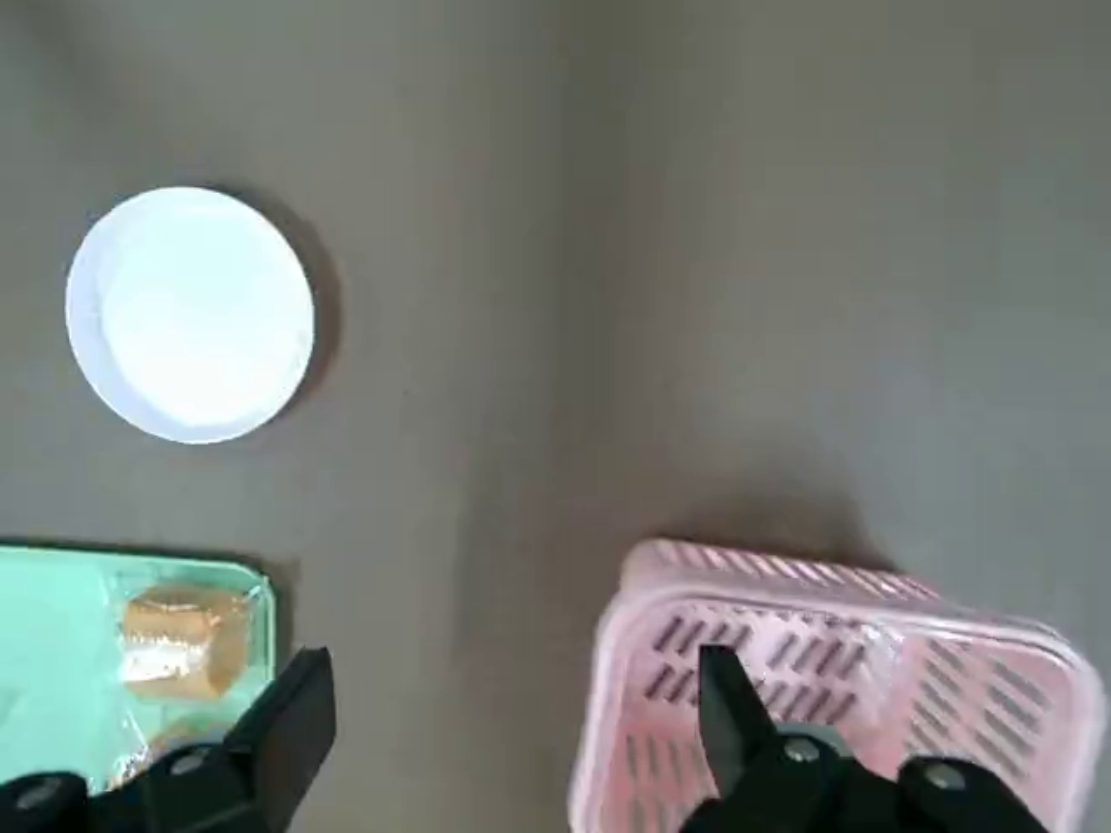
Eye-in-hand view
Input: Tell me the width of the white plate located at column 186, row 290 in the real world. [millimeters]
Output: Looks like 186 mm.
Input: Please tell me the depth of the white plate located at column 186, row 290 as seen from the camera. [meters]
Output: Close to 0.498 m.
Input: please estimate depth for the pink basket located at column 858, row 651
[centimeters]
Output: It's about 52.3 cm away.
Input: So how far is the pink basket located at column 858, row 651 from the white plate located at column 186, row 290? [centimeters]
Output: The distance is about 58.3 cm.
